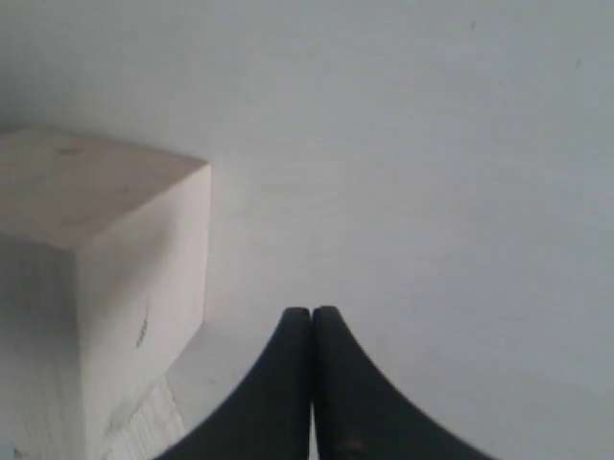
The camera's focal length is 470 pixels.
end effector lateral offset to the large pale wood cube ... 2.2 in left
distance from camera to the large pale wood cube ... 5.2 in
